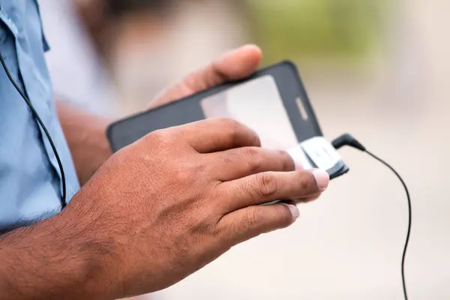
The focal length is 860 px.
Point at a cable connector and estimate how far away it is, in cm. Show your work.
Pixel: (347, 142)
Edges: (334, 140), (364, 147)
Size in pixels = √((364 − 334)² + (147 − 140)²) = 31 px
True size ≈ 2.0 cm
Distance from the camera = focal length × true size ÷ size in pixels = 860 × 2.0 ÷ 31 = 55.5 cm
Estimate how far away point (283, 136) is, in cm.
56.7
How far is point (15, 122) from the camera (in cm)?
48.5
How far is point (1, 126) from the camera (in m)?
0.481
